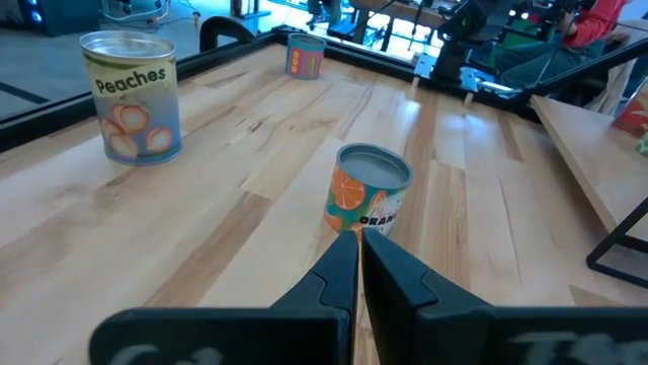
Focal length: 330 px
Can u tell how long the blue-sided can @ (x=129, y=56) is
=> Roughly 11.6 cm.
